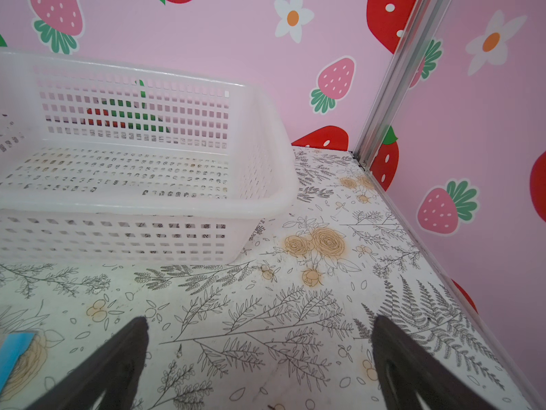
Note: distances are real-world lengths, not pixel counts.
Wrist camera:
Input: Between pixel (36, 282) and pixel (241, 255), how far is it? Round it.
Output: The Euclidean distance from pixel (241, 255) to pixel (36, 282) measures 18 cm.
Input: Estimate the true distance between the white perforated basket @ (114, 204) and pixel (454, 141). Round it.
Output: The straight-line distance between the white perforated basket @ (114, 204) and pixel (454, 141) is 40 cm.
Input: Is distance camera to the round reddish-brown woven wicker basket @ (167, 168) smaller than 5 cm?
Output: I'd need a view that shows the round reddish-brown woven wicker basket, and this one doesn't.
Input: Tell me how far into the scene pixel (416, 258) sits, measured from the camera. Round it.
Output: Pixel (416, 258) sits 29 cm from the camera.
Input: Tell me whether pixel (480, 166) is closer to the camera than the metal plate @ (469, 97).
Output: I can't find the metal plate in this picture.
